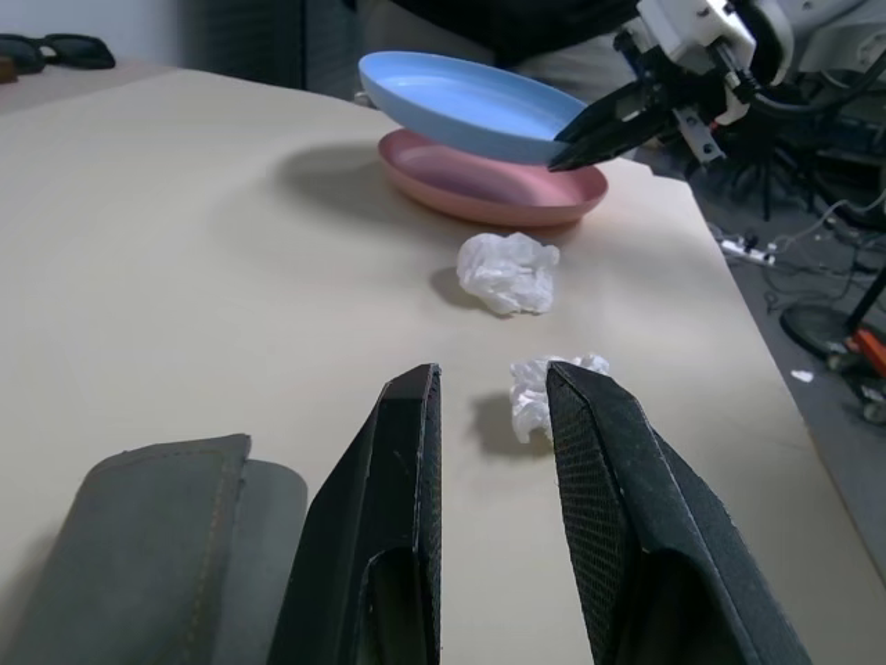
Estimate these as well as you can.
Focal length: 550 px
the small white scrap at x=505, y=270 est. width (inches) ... 2.3
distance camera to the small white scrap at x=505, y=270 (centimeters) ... 31.9
